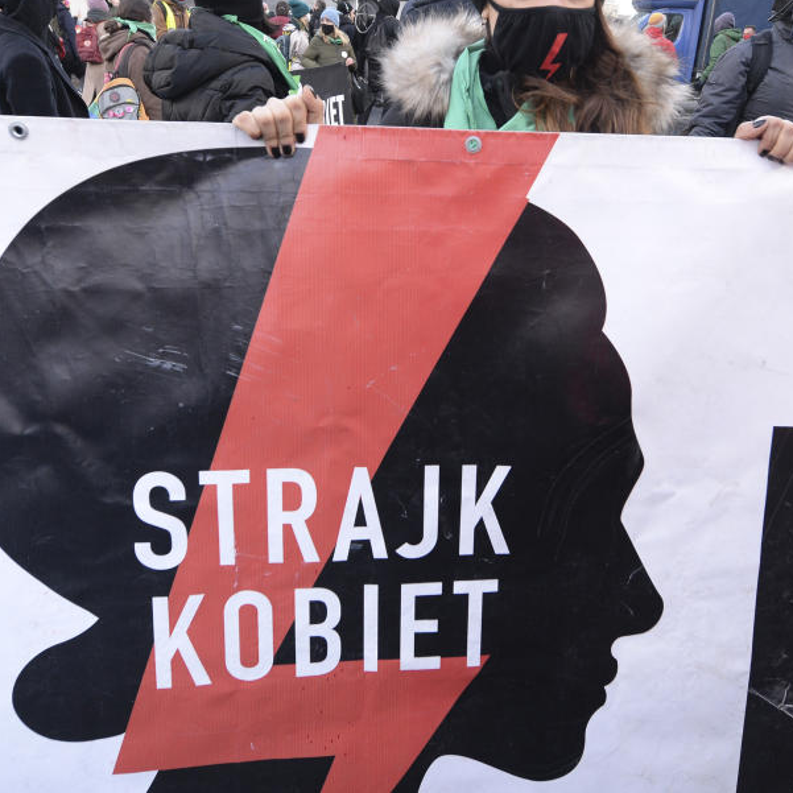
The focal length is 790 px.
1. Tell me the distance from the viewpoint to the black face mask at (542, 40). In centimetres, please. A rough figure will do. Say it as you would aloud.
one hundred twenty-seven centimetres
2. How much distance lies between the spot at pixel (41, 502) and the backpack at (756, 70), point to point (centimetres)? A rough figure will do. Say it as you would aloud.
two hundred centimetres
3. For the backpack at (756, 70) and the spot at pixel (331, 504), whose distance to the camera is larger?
the backpack at (756, 70)
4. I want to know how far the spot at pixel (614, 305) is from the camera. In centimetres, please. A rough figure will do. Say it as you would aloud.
one hundred six centimetres
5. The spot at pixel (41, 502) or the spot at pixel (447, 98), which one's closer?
the spot at pixel (41, 502)
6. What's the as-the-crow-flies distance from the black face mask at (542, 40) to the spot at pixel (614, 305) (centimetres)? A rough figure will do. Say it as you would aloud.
forty-eight centimetres
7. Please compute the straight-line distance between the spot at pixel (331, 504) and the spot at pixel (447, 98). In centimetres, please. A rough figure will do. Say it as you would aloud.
seventy-two centimetres
